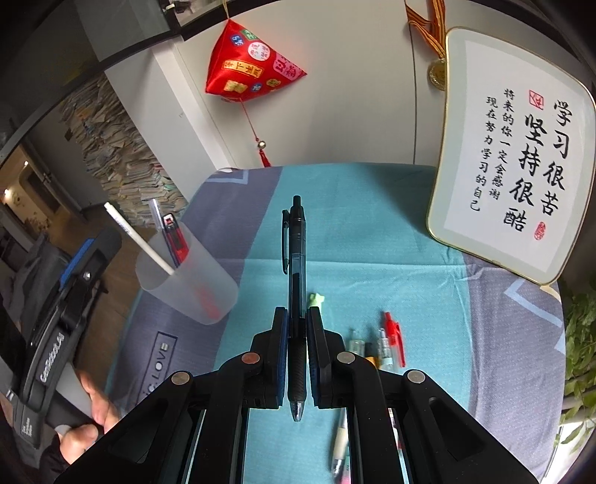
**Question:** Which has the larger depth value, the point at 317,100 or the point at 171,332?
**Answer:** I'd go with the point at 317,100.

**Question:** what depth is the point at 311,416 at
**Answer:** Somewhere near 16.4 centimeters.

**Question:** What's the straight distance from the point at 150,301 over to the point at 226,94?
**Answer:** Roughly 37.2 centimeters.

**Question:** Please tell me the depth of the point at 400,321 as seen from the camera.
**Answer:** I'd say 19.3 centimeters.

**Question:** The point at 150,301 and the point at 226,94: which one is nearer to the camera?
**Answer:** The point at 150,301, by the look of it.

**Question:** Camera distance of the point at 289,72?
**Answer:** Estimated at 35.7 centimeters.

